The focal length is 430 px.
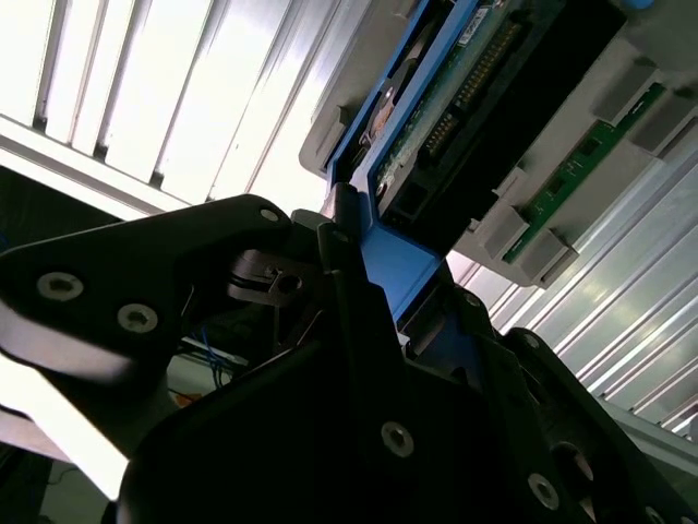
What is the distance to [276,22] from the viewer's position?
25.3 centimetres

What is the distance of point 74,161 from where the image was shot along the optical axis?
0.295m

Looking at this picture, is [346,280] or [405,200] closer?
[346,280]

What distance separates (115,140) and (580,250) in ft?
1.138

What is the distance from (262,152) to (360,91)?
78 millimetres

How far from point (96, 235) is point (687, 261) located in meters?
0.404

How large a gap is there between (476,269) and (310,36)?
204 millimetres

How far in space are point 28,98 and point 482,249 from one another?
322 millimetres

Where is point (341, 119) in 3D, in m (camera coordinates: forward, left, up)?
(0.265, 0.004, 0.086)

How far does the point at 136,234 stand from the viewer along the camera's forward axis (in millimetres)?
85

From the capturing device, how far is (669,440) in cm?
44.0

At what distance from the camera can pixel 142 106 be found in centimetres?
27.8

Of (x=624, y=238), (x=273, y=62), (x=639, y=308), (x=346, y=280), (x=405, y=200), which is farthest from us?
(x=639, y=308)

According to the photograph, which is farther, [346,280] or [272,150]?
[272,150]

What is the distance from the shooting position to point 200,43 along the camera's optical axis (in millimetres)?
259

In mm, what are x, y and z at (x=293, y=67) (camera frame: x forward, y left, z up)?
(266, 34, 119)

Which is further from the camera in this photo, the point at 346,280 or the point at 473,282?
the point at 473,282

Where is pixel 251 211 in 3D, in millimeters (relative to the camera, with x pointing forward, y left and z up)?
(107, 24, 12)

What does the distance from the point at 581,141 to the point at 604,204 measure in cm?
5.6

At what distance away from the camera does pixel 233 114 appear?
0.280 m

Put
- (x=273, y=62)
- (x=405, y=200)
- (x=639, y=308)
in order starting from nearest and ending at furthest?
(x=405, y=200)
(x=273, y=62)
(x=639, y=308)

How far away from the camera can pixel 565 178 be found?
280 millimetres

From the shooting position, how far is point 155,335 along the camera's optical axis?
0.220ft
